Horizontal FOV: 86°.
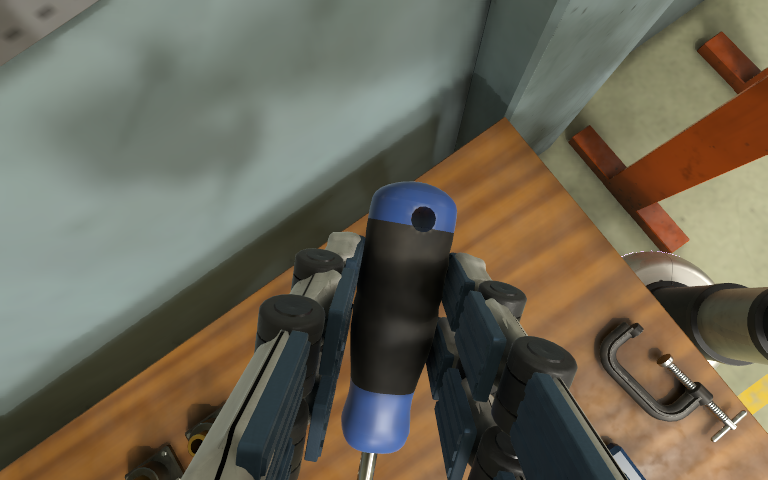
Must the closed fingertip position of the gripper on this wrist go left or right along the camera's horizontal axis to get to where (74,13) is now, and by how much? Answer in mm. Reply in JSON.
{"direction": "left", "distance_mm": 209}

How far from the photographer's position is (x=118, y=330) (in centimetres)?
84.5

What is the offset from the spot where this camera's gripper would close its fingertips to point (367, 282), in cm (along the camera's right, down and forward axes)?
(-1.0, -1.5, 0.2)

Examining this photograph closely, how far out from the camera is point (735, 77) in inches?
58.62

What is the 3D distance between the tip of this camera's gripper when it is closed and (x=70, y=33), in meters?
0.337

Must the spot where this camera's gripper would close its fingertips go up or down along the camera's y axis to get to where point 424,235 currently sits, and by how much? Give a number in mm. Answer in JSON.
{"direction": "up", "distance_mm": 31}

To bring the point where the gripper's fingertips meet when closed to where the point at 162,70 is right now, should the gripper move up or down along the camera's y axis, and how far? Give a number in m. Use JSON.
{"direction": "up", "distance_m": 0.185}

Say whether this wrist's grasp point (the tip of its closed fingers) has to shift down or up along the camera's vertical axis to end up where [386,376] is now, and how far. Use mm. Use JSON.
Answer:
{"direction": "down", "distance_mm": 19}

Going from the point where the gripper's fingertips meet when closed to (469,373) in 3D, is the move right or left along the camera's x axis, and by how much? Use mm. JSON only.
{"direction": "right", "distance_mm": 18}

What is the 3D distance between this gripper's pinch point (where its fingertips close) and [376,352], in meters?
0.012

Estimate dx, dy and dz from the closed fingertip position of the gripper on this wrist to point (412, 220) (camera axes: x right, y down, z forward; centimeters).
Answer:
(0.7, -3.8, 2.6)

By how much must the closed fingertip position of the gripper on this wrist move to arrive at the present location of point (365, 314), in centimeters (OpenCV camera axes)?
(-1.1, -0.3, 0.1)

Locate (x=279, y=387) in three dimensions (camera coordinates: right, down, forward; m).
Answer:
(-0.018, 0.025, 0.070)

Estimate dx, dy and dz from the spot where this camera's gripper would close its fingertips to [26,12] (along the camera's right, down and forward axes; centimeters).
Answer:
(-22.6, -17.1, 11.2)

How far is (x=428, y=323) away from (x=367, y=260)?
32 mm

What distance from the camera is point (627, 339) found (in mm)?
596

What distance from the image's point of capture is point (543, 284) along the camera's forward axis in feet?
2.079

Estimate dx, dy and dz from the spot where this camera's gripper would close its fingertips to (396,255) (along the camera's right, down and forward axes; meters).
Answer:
(0.000, -0.024, -0.002)

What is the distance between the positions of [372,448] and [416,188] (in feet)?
0.311

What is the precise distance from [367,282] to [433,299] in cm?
2.4
